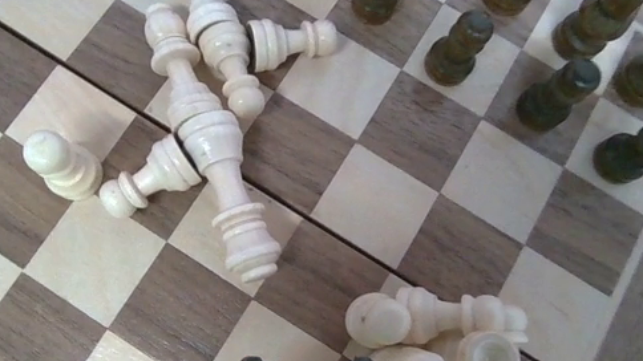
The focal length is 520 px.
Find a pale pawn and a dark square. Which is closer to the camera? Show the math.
Pale pawn: at (68, 166), depth ≈ 13.7 cm
Dark square: at (585, 231), depth ≈ 16.3 cm
Depths: 13.7 < 16.3
Answer: pale pawn
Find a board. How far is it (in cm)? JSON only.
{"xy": [59, 337], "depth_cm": 14.8}
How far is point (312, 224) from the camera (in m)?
0.16
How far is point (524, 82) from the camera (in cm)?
17.2
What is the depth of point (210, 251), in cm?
15.5
